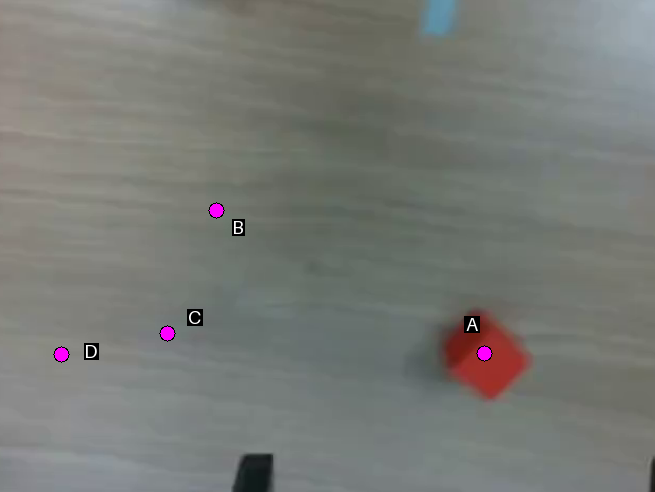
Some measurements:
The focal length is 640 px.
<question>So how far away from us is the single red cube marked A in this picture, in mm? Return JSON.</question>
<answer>{"estimate_mm": 284}</answer>
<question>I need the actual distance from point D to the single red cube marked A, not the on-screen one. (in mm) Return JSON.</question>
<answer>{"estimate_mm": 196}</answer>
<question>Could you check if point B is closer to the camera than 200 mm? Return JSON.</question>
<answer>{"estimate": false}</answer>
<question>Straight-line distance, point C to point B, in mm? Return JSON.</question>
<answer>{"estimate_mm": 65}</answer>
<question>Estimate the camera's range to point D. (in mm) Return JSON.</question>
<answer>{"estimate_mm": 307}</answer>
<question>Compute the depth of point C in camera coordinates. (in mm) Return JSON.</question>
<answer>{"estimate_mm": 305}</answer>
